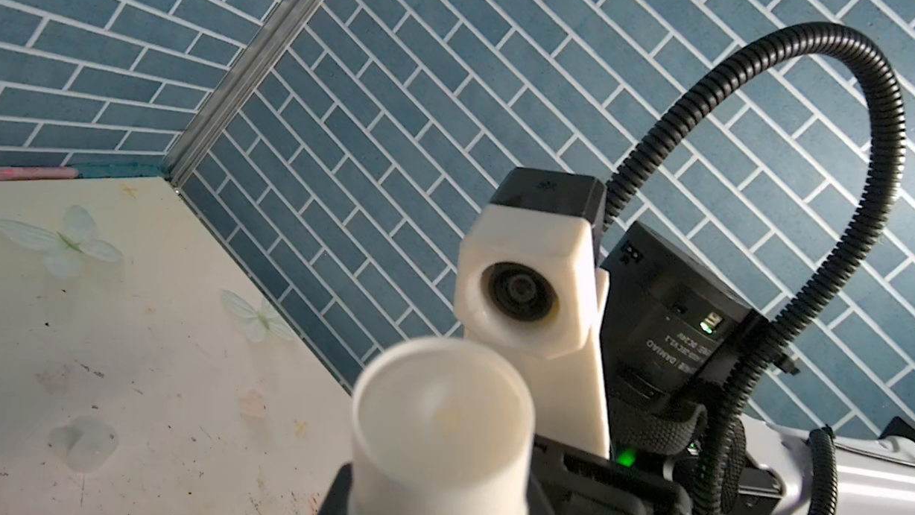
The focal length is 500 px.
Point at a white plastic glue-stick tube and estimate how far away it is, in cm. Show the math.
Location: (441, 405)
Edges: (352, 466), (526, 473)
Size in the image = √((526 − 352)² + (473 − 466)²) = 174 px
Actual size ≈ 2.1 cm
Distance from the camera = focal length × actual size / size in the image = 500 × 2.1 / 174 = 6.0 cm
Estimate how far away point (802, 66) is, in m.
0.608
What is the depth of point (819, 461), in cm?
27.2
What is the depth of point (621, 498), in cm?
14.1
